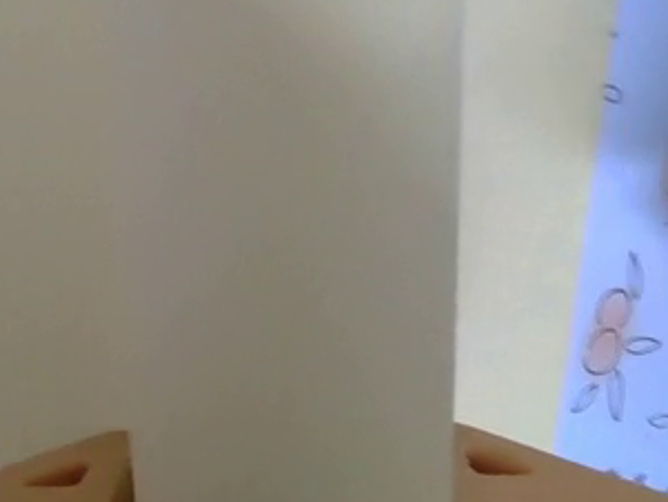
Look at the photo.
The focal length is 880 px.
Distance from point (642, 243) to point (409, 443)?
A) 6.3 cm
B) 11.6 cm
B) 11.6 cm
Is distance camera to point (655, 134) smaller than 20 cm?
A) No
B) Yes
B) Yes
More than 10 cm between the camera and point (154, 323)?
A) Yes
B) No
B) No
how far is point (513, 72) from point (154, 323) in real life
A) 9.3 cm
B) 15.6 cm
A) 9.3 cm
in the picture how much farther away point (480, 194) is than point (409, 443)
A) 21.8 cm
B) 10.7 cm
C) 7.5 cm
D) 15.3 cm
C) 7.5 cm
